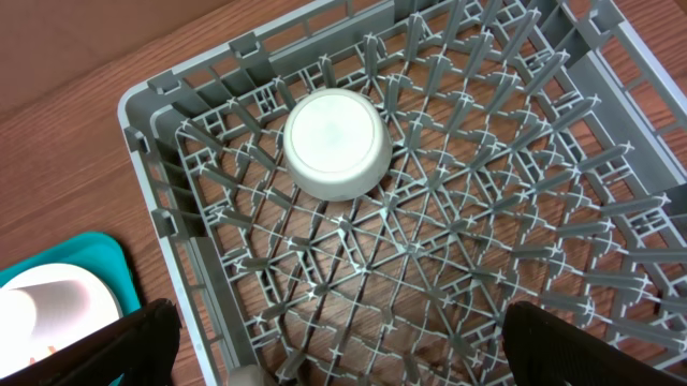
Query: Camera distance of the white bowl near (337, 143), in cm?
Result: 33.4
Query: Please report the left/right offset of the white bowl near (337, 143) from the gripper. (Unit: cm) Use signs: + is right.
Result: -0.4
